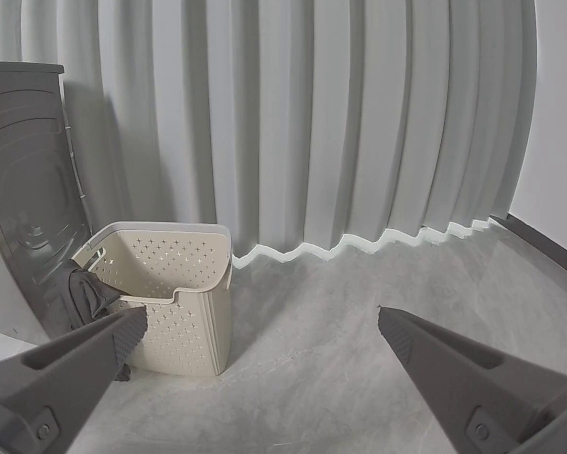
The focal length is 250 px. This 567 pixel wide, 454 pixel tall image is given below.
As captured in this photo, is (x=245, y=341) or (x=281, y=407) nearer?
(x=281, y=407)

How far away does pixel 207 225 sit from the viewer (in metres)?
0.67

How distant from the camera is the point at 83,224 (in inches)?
29.40

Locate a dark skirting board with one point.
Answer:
[563,253]

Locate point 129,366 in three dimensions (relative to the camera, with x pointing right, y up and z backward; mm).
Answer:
(-437, -431, -616)

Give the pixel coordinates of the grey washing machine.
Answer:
(9, 202)

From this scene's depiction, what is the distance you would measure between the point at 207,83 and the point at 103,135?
47.7cm

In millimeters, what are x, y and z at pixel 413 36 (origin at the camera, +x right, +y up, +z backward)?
(545, 732, -757)

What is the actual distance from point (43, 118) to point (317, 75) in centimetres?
95.4

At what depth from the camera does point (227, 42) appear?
2.241 feet

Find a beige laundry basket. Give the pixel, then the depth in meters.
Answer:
(190,326), 0.512 meters

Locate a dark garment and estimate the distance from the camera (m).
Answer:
[85, 297], 0.425 m

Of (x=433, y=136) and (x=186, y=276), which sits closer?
(x=186, y=276)

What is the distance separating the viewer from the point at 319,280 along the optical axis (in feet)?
3.34

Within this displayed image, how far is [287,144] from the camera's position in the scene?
90.0 cm

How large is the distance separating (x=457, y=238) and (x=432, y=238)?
182 millimetres

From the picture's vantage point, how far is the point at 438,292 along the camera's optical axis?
0.93m

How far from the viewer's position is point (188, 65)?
692mm

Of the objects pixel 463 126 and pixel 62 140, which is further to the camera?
pixel 463 126

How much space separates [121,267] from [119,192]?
0.40 metres

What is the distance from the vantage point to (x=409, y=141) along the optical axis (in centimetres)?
99.5
